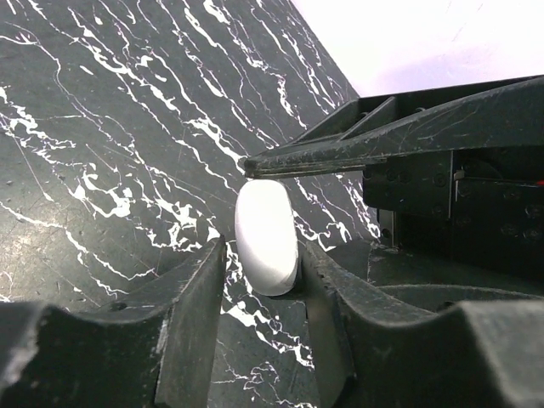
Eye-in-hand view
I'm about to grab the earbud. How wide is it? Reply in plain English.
To fit around the earbud, the fingers should spread 23 mm.

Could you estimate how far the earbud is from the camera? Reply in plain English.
By my estimate, the earbud is 119 mm from the camera.

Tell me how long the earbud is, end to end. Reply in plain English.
A ruler laid along the earbud would read about 45 mm.

